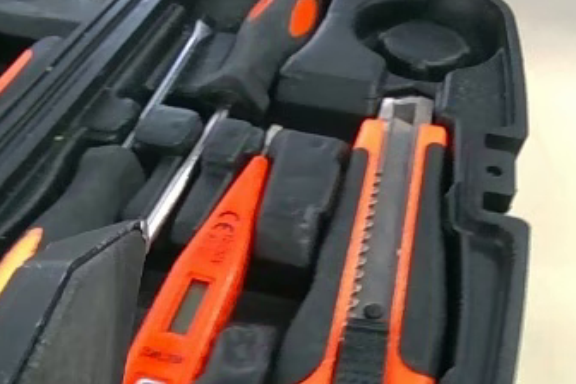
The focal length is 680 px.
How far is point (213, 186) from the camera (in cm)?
20.2
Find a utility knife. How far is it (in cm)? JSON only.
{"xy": [371, 297], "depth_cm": 17.1}
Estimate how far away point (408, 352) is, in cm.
15.9
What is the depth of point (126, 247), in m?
0.09
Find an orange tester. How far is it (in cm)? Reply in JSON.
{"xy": [192, 331], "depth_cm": 16.4}
